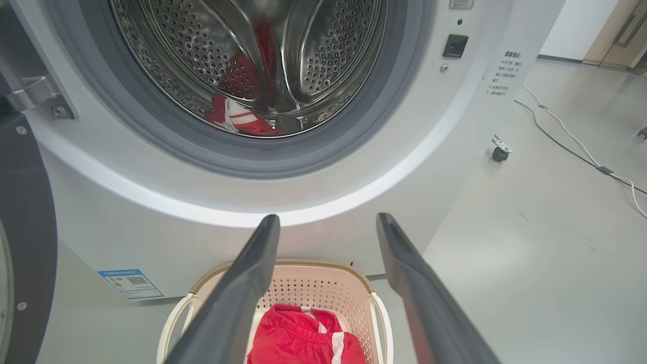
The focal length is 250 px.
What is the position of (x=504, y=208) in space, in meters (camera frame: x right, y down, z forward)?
(0.534, 0.084, 0.722)

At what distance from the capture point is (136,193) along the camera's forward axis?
0.28 m

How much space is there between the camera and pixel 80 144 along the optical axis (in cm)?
23.8

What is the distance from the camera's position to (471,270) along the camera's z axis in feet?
1.81

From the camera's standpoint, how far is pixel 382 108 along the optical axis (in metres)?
0.26

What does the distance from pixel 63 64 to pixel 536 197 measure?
1.08 metres

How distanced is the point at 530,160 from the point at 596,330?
64.3cm

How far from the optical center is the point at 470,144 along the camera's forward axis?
0.29 m

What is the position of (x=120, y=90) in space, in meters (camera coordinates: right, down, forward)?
(-0.183, -0.081, 0.215)

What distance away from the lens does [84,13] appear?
0.17m

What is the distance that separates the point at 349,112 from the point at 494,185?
0.74 metres

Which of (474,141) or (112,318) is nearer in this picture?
(474,141)

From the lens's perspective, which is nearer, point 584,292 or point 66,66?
point 66,66

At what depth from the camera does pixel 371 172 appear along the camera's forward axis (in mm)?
321

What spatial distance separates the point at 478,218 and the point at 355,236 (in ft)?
1.59

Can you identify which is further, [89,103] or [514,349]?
[514,349]

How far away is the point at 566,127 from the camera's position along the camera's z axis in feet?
3.91
